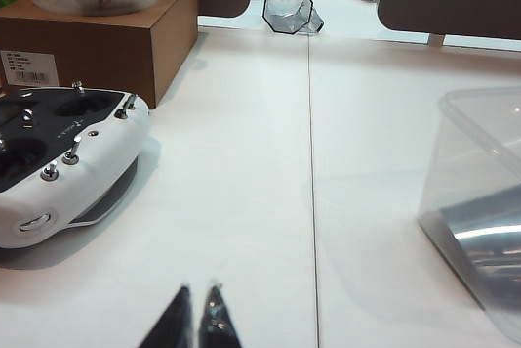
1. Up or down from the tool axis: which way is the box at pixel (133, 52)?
down
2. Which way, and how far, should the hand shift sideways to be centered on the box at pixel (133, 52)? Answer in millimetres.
left 108 millimetres
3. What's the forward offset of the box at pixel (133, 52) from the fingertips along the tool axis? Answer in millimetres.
roughly 367 millimetres
